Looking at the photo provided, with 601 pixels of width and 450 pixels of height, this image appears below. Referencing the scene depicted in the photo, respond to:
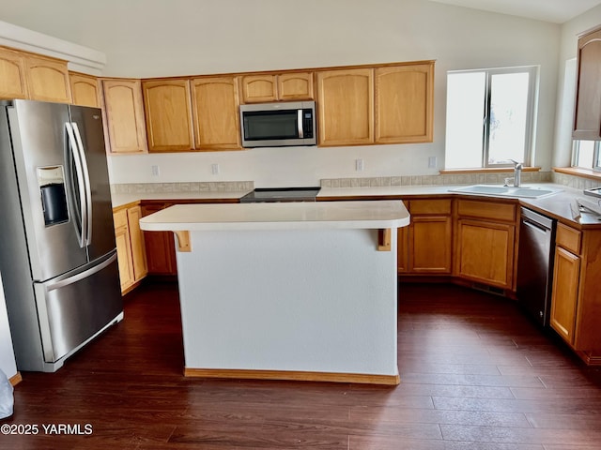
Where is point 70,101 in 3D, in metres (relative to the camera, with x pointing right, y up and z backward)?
(-1.88, 1.01, -3.44)

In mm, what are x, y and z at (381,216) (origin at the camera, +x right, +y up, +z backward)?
(415, 46, -2146)

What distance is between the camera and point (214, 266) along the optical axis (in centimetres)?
241

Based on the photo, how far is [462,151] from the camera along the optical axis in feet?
14.0

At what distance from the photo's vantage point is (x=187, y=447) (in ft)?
6.38

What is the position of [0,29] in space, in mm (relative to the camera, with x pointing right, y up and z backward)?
(-2141, 1397, -3000)

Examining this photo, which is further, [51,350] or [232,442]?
[51,350]

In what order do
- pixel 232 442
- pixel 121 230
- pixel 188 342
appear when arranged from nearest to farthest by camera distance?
pixel 232 442 < pixel 188 342 < pixel 121 230

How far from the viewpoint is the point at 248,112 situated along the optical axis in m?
3.96

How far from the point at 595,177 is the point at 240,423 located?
10.2ft

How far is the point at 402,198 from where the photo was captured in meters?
3.77

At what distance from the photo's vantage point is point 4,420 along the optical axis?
2184 millimetres

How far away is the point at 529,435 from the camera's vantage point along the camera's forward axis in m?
1.93

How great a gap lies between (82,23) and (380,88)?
3121mm

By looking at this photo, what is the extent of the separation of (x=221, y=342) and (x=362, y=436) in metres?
0.97

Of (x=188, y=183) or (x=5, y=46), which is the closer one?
(x=5, y=46)

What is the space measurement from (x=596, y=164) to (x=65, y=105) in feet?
13.3

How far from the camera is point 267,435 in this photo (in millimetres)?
2012

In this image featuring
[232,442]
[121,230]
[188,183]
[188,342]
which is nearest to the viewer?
[232,442]

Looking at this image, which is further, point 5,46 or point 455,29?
point 455,29

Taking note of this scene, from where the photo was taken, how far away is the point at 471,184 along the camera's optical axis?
13.7 feet

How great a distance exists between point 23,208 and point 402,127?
9.98ft

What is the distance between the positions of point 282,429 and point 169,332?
1455mm
